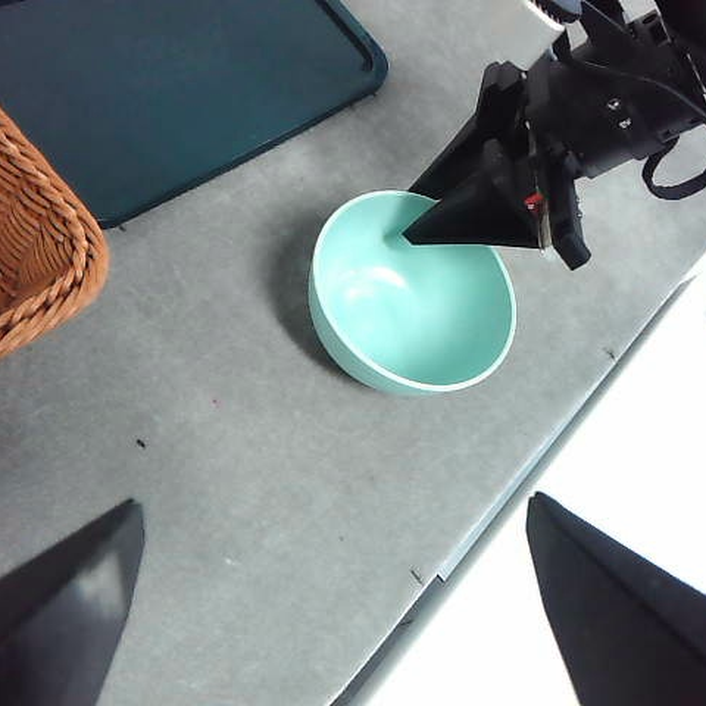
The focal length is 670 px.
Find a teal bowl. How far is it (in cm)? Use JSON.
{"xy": [421, 344], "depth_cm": 40.0}
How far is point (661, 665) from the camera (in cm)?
8.0
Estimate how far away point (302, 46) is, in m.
0.468
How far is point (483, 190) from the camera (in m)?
0.343
